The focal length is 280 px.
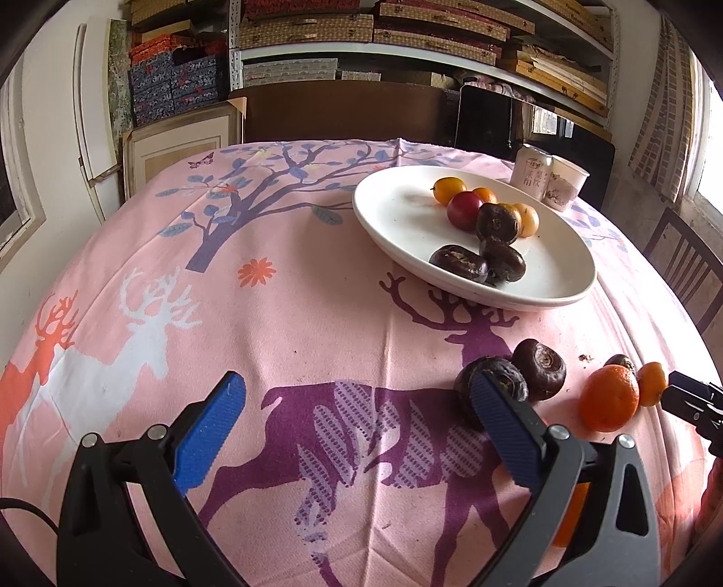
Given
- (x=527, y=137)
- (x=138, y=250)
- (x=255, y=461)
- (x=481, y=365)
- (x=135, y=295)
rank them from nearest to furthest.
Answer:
(x=255, y=461) < (x=481, y=365) < (x=135, y=295) < (x=138, y=250) < (x=527, y=137)

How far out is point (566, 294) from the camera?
0.189 metres

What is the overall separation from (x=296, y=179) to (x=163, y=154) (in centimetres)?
103.0

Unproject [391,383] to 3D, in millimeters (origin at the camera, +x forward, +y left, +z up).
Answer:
(152, -19, -49)

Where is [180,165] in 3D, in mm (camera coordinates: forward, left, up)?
(439, 364, 272)

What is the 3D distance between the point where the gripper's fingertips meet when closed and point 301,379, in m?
0.039

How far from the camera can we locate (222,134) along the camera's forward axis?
34.71 inches

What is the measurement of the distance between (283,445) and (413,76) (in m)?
1.326

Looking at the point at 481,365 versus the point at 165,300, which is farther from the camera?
the point at 165,300

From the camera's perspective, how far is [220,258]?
22.4 centimetres

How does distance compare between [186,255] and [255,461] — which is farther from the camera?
[186,255]

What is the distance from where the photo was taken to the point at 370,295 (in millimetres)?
200

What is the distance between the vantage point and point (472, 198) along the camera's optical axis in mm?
246

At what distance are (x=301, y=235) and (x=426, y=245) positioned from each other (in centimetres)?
11.5

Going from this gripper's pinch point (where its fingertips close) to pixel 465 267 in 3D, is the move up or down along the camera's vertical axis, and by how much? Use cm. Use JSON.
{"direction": "up", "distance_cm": 5.5}

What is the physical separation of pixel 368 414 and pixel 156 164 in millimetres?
1342

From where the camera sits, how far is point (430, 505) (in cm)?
10.2

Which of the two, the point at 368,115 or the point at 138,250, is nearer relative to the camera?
the point at 138,250

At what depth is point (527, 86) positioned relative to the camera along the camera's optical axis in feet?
2.692

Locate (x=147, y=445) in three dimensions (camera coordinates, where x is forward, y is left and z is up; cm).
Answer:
(5.5, 6.2, -4.4)

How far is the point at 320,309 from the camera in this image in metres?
0.188

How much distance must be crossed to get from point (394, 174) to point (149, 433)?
327mm

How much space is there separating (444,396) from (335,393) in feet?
0.204

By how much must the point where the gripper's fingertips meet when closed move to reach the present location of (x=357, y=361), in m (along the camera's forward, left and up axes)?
(0.030, 0.000, -0.003)

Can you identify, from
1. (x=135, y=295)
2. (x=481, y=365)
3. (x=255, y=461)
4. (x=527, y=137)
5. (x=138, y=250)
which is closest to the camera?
(x=255, y=461)

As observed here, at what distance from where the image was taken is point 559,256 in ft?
0.799

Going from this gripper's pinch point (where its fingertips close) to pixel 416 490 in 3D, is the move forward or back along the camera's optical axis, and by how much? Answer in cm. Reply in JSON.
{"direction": "back", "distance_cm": 2.2}
